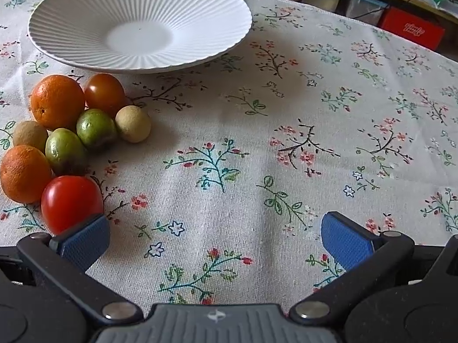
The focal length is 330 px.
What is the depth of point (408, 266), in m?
0.077
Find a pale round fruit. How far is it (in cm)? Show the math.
Position in the image: (133, 124)
Edge pixels: (128, 106), (139, 142)
Apparent span = √((139 − 128)² + (142 − 106)²) = 38 px
Physical span ≈ 2.6 cm
Distance = focal length × physical span ÷ apparent span = 330 × 2.6 ÷ 38 = 22.6 cm
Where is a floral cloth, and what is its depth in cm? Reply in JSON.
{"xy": [326, 112], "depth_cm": 27.6}
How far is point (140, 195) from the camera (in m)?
0.198
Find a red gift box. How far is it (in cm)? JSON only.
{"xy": [399, 23], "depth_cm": 109.9}
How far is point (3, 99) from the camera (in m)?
0.233
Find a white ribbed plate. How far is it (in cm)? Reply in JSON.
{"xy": [121, 21], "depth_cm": 31.8}
